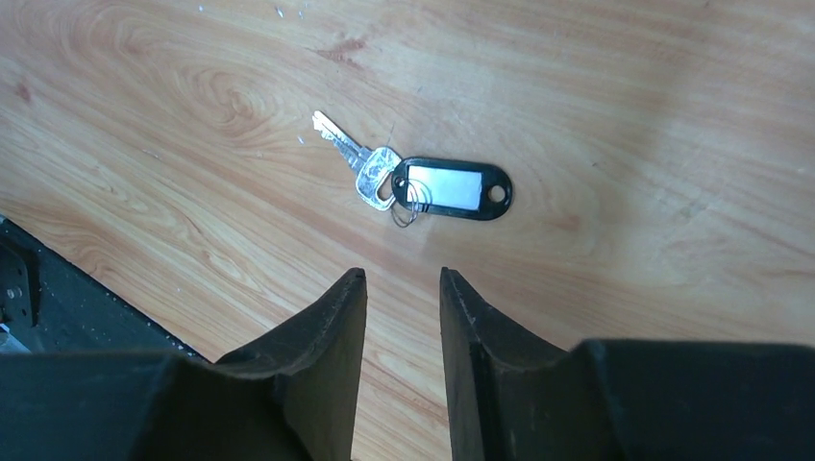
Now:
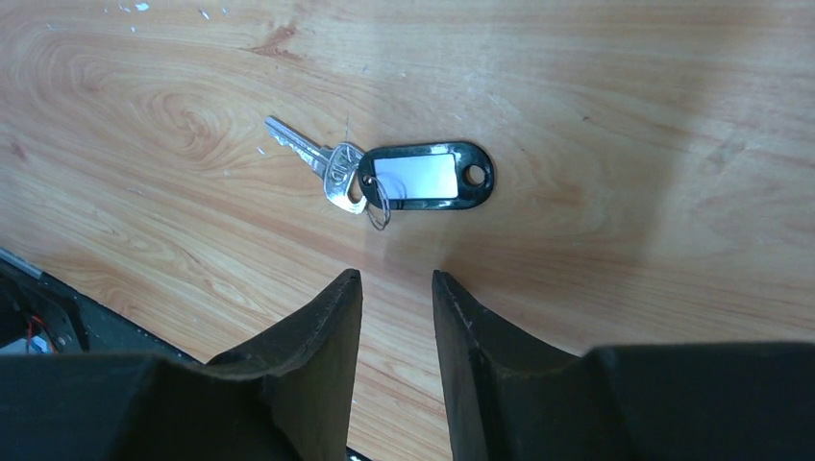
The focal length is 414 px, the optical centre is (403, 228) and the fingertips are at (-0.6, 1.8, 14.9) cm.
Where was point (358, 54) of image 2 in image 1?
[417, 76]
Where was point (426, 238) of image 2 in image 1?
[440, 241]
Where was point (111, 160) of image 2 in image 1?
[134, 121]
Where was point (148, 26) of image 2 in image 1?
[218, 9]
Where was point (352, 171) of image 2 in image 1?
[387, 173]
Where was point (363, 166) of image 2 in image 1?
[399, 170]
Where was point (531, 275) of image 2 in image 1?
[526, 285]
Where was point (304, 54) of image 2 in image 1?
[366, 65]
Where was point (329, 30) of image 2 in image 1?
[395, 51]
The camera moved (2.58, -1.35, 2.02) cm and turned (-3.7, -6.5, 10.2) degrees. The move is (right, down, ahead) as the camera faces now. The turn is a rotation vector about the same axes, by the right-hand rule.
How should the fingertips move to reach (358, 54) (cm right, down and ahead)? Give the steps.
Same point in image 1: (417, 76)
Lens distortion: small
With the camera's turn undone = (417, 76) rotated by (3.7, 6.5, -10.2) degrees = (435, 40)
Parallax in x = 435 - 358 = 77 px
Pixels from centre = 435 - 403 = 32 px
Depth = (focal length * move right - pixels from centre * move ahead) / parallax = (414 * 2.58 - 32 * 2.02) / 77 = (1068.12 - 64.64) / 77 = 1003.48 / 77 = 13.0 cm
Right of the camera = (x - centre x) * depth / focal length = (358 - 403) * 13.0 / 414 = -1.4 cm
Down from the camera = (y - centre y) * depth / focal length = (54 - 228) * 13.0 / 414 = -5.5 cm
From the fingertips = (right, down, depth) - fingertips = (-1.4, -5.5, 13.0) - (-0.6, 1.8, 14.9) = (-0.8, -7.3, -1.9) cm
Would the fingertips close on that exact spot? no
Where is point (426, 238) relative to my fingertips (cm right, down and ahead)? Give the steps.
Same point in image 1: (440, 241)
Lens distortion: small
With the camera's turn undone = (440, 241) rotated by (3.7, 6.5, -10.2) degrees = (487, 203)
Parallax in x = 487 - 426 = 61 px
Pixels from centre = 487 - 403 = 84 px
Depth = (focal length * move right - pixels from centre * move ahead) / parallax = (414 * 2.58 - 84 * 2.02) / 61 = (1068.12 - 169.68) / 61 = 898.44 / 61 = 14.7 cm
Right of the camera = (x - centre x) * depth / focal length = (426 - 403) * 14.7 / 414 = 0.8 cm
Down from the camera = (y - centre y) * depth / focal length = (238 - 228) * 14.7 / 414 = 0.4 cm
From the fingertips = (right, down, depth) - fingertips = (0.8, 0.4, 14.7) - (-0.6, 1.8, 14.9) = (1.4, -1.4, -0.2) cm
Would the fingertips close on that exact spot? maybe
